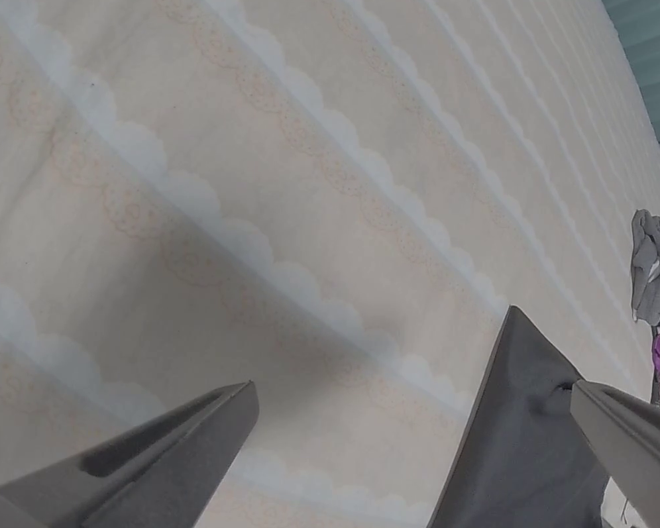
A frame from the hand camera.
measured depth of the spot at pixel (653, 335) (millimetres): 544
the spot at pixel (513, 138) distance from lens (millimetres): 256
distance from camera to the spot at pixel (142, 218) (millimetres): 127
